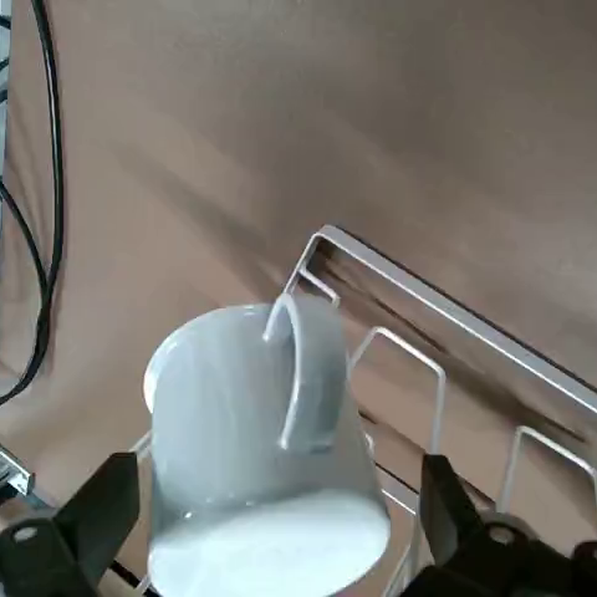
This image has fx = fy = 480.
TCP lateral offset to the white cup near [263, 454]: 0.2 cm to the left
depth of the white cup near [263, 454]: 11.5 cm
